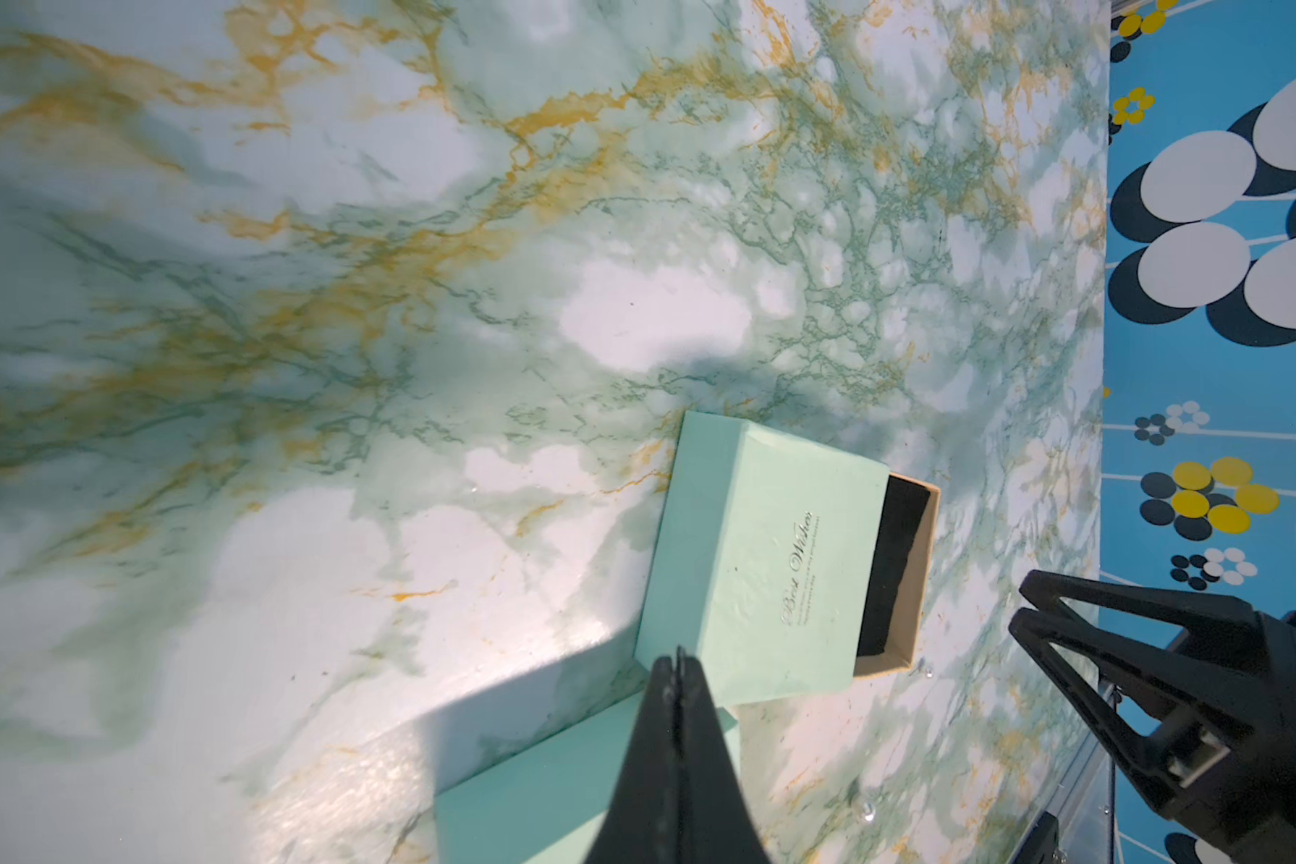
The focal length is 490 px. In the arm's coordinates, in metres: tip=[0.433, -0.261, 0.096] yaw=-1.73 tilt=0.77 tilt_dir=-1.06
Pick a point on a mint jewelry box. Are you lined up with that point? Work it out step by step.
Mint jewelry box: at (796, 535)
Where the gripper would land if lowered straight down: (513, 577)
Gap right in the picture ≈ 0.095 m
Gap up in the picture ≈ 0.005 m
Picture right, in the arm's axes = (cos(yaw), sin(yaw)) = (cos(-1.73), sin(-1.73)) = (-0.159, -0.987)
Picture up, in the arm's axes = (-sin(yaw), cos(yaw)) = (0.987, -0.159)
Move = gap right * picture right + gap up * picture up = 0.095 * (-0.159, -0.987) + 0.005 * (0.987, -0.159) = (-0.010, -0.095) m
New position = tip + move = (0.433, -0.261) + (-0.010, -0.095) = (0.423, -0.356) m
Length of the move = sqrt((-0.010)^2 + (-0.095)^2) = 0.096 m
Lined up (within 0.02 m)? 0.096 >= 0.02, so no
